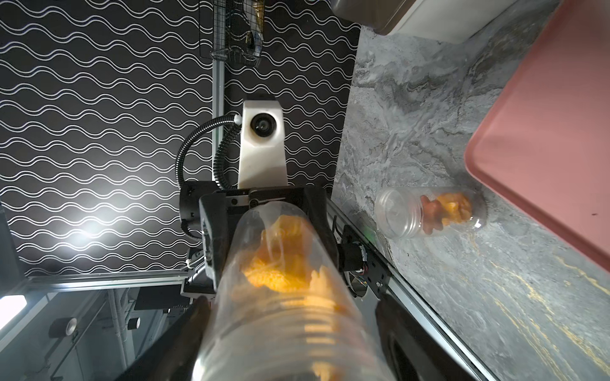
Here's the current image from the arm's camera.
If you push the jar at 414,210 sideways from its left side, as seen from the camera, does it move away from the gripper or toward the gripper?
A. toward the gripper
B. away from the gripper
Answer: B.
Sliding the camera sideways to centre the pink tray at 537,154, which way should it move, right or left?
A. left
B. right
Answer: B.
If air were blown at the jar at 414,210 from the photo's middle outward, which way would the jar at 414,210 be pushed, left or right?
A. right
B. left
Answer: A.
